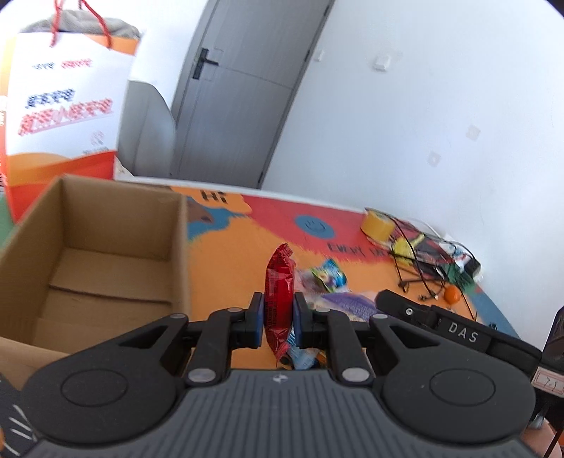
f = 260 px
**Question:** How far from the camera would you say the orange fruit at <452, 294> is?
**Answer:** approximately 47.1 cm

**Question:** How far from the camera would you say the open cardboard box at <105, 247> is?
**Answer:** approximately 26.6 cm

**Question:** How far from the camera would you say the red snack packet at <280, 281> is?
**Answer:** approximately 13.3 cm

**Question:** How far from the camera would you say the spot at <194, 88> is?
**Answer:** approximately 151.8 cm

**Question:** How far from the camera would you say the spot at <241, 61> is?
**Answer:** approximately 151.9 cm

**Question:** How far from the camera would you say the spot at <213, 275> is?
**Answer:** approximately 32.7 cm

